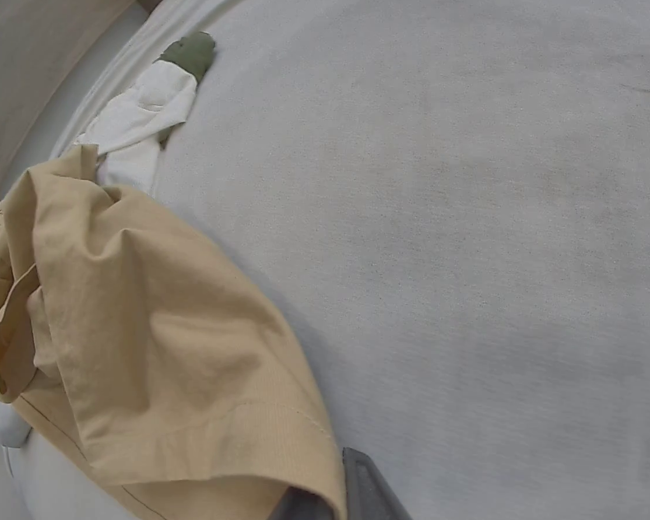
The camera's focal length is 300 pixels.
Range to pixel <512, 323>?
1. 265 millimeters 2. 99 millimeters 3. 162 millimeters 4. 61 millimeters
2
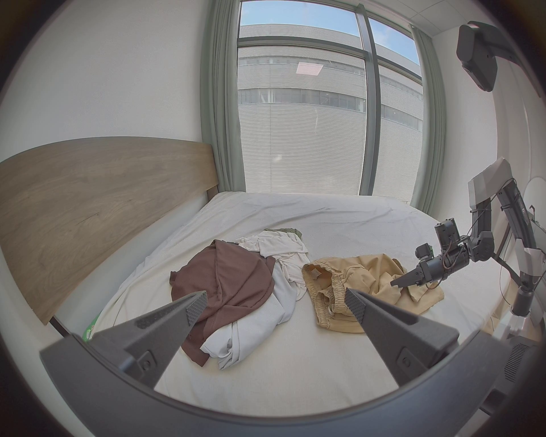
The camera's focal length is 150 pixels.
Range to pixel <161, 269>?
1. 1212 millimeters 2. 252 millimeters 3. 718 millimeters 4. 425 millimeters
4
